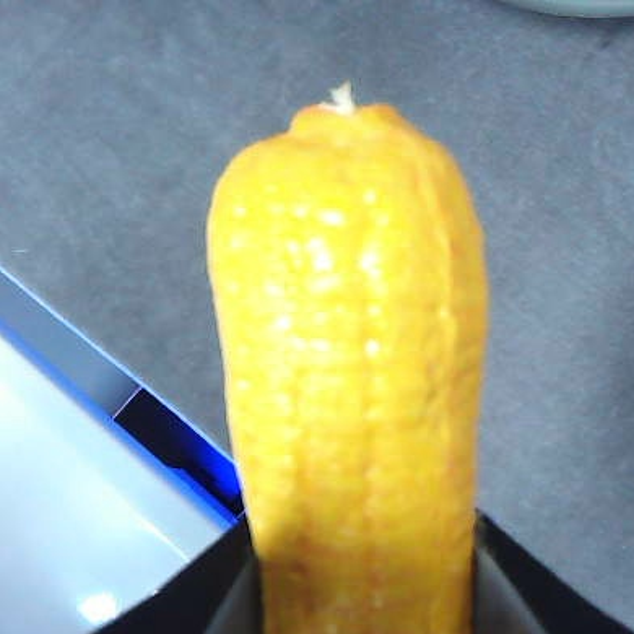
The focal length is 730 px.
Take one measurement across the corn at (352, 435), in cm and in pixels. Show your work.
Physical span ≈ 3.5 cm
Edges: (231, 435), (475, 435)
Span in pixels = 475 - 231 = 244 px
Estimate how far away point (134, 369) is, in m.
0.349
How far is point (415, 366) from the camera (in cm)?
9.7
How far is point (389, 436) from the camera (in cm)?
9.8
